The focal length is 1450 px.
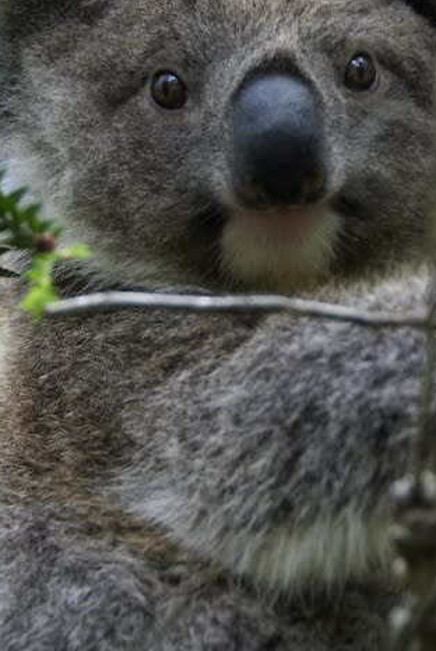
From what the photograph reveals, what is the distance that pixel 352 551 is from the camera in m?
3.03

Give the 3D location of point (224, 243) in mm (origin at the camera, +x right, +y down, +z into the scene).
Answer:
(15, -201, 3555)

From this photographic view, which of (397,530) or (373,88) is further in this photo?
(373,88)

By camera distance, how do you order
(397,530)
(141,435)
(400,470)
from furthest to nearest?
(141,435) > (400,470) > (397,530)

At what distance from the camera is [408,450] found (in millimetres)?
2922

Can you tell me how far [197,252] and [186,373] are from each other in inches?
13.7

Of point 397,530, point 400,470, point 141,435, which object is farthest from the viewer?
point 141,435

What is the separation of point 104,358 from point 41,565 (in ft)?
1.82

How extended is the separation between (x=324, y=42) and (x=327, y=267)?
0.55m

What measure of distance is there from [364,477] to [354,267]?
796 mm

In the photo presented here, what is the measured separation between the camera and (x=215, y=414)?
3.31m

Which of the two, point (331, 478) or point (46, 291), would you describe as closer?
point (46, 291)

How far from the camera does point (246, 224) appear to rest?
3.47 m

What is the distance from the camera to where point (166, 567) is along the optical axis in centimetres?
334

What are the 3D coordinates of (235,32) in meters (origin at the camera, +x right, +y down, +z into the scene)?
(0.04, -0.72, 3.52)

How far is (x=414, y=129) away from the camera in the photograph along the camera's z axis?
3615mm

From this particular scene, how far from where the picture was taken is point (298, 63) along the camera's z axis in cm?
343

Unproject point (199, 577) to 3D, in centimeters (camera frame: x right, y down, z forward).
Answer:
(-4, 57, 331)

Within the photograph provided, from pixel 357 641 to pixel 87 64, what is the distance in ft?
5.27

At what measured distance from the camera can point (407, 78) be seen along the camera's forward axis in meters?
3.65

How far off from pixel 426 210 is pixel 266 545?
102 cm

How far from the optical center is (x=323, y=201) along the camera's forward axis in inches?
134

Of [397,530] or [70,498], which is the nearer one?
[397,530]
